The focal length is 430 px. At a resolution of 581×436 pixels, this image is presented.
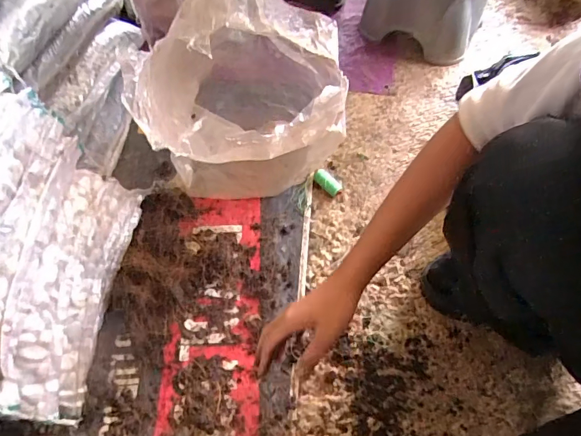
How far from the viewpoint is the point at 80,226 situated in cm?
57.2

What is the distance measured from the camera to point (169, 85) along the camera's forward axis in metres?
0.551

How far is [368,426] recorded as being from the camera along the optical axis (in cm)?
54.9

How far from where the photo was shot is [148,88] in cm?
45.6

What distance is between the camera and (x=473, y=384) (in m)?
0.570

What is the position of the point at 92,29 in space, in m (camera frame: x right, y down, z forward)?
(-0.308, -0.294, 0.691)

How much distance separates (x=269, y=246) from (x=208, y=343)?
169 mm

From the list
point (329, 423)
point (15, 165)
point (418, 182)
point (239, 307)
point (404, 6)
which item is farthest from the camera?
point (404, 6)

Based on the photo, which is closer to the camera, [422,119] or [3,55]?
[3,55]

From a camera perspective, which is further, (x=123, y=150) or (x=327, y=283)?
(x=123, y=150)

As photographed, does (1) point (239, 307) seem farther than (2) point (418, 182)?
Yes

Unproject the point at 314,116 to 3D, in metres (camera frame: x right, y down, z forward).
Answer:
(0.028, -0.116, 0.493)

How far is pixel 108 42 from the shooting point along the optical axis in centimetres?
72.9

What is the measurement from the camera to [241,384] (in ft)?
1.883

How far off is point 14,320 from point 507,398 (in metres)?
0.602

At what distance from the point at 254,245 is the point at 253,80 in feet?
0.944

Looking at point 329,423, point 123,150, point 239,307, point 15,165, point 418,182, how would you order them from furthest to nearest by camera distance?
point 123,150, point 239,307, point 329,423, point 15,165, point 418,182

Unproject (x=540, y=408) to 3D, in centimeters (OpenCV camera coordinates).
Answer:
(33.1, 25.2, 54.9)

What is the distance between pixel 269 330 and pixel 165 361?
0.664 ft

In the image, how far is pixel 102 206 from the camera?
62.1 cm

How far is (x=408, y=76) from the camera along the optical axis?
0.856 meters

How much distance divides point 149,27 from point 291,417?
2.313 ft

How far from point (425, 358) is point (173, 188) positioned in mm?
468
